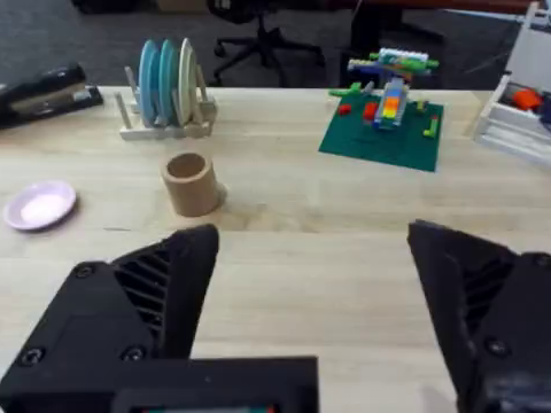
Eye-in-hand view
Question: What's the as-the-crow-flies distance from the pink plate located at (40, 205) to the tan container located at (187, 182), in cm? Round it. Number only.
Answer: 20

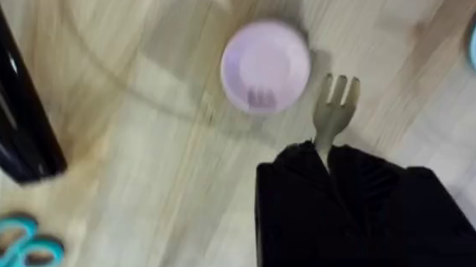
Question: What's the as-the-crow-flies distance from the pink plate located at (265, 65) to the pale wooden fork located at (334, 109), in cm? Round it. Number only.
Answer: 10

